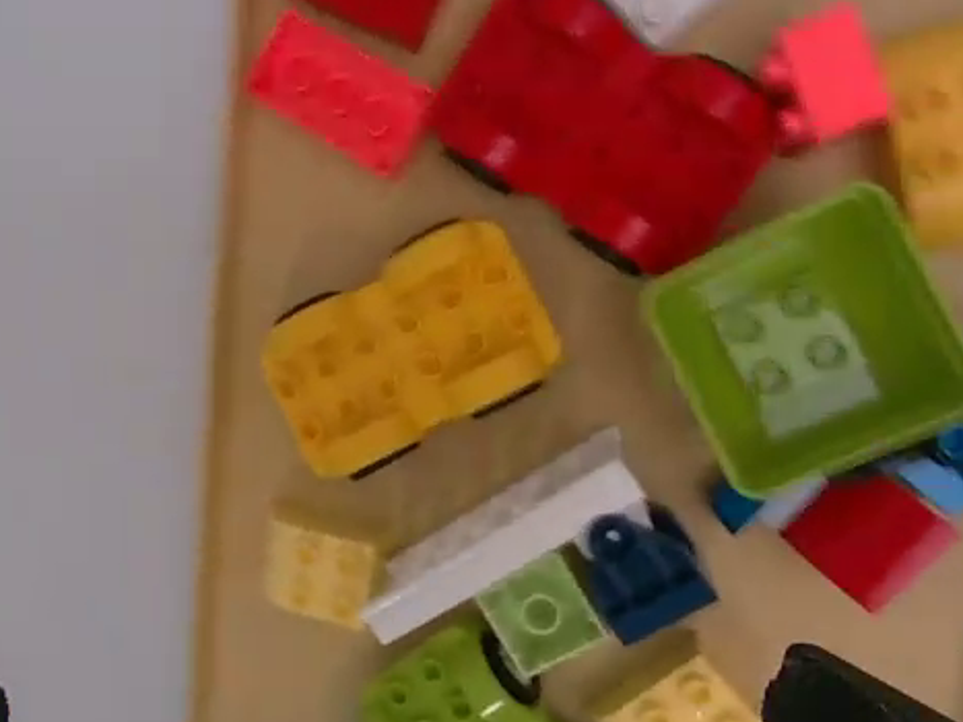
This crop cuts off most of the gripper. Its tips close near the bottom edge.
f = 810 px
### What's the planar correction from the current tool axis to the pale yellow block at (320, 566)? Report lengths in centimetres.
2.0 left and 10.8 down

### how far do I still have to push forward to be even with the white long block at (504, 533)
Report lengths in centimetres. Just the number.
12.9

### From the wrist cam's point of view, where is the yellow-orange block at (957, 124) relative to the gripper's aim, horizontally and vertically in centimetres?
15.7 right and 4.4 up

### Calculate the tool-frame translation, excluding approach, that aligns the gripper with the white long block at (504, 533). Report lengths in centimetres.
3.8 right and 7.0 down

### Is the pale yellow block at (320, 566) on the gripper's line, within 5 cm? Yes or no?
No

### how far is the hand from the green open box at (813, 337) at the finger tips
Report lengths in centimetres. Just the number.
18.5

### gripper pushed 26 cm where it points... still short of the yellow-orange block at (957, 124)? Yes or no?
No

